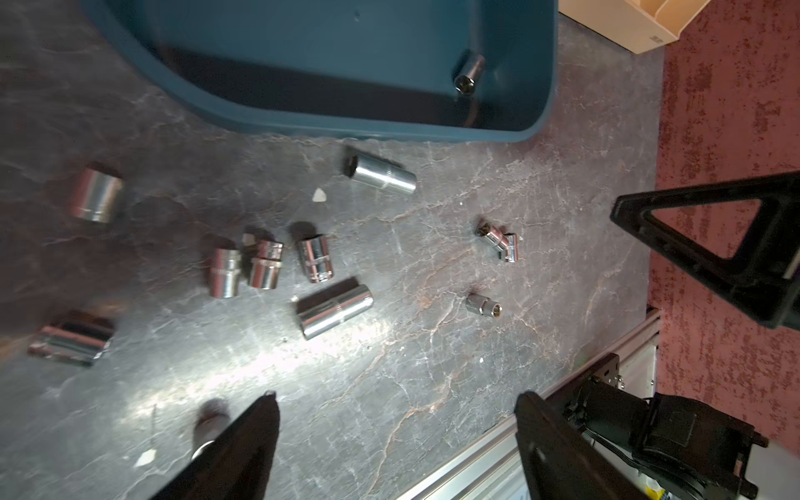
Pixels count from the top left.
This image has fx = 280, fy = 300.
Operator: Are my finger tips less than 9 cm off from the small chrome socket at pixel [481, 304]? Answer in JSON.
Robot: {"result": false}
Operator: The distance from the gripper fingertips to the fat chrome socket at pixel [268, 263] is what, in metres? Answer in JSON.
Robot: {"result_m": 0.101}
